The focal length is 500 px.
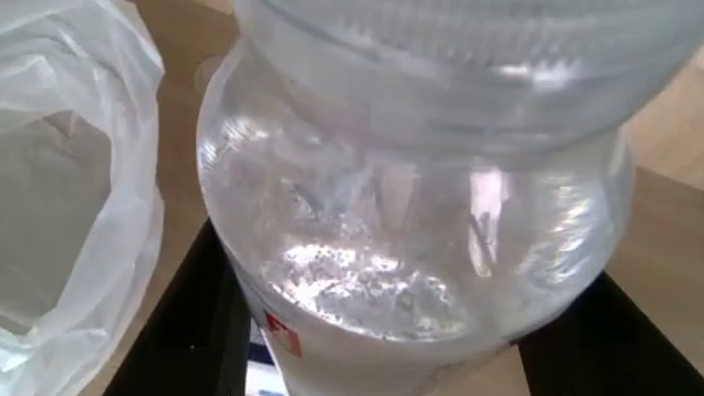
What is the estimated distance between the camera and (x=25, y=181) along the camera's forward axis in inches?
13.84

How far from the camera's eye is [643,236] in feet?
1.706

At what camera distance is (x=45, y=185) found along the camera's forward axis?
356 mm

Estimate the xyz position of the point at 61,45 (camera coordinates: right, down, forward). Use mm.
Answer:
(-195, -103, 330)

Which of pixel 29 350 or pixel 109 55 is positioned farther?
pixel 109 55

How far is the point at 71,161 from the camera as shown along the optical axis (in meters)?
0.365

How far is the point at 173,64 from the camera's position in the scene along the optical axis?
0.473 metres

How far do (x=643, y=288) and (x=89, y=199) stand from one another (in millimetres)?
503

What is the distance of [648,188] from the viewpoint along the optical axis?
546mm

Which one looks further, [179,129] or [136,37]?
[179,129]

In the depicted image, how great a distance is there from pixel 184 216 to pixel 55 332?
0.169 metres

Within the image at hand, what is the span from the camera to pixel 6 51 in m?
0.318

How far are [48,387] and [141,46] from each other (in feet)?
0.688

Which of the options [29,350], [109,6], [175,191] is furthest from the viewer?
[175,191]

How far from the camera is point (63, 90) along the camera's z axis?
0.345 metres

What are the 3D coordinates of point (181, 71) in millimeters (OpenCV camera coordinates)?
(-161, -120, 471)

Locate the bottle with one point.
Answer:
[432, 205]

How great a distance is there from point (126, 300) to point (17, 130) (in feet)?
0.568
